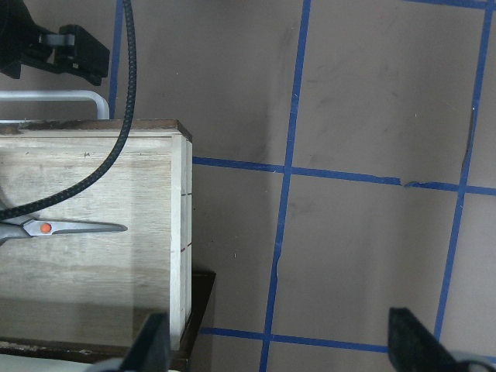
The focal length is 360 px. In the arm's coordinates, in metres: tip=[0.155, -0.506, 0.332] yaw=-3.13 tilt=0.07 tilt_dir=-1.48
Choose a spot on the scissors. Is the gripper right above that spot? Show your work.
Scissors: at (25, 226)
Spot straight below the gripper: (262, 220)
Error right in the image ≈ -0.249 m
Error up in the image ≈ 0.015 m
Image right, in the arm's axes = (cos(yaw), sin(yaw)) = (cos(-3.13), sin(-3.13)) = (-1.000, -0.012)
Image up, in the arm's axes = (-sin(yaw), cos(yaw)) = (0.012, -1.000)
Move = error right * image right + error up * image up = -0.249 * (-1.000, -0.012) + 0.015 * (0.012, -1.000) = (0.249, -0.012) m
Target = tip + move = (0.155, -0.506) + (0.249, -0.012) = (0.404, -0.518) m
Length of the move = sqrt(0.249^2 + (-0.012)^2) = 0.249 m
Lined up (within 0.02 m)? 0.249 >= 0.02, so no
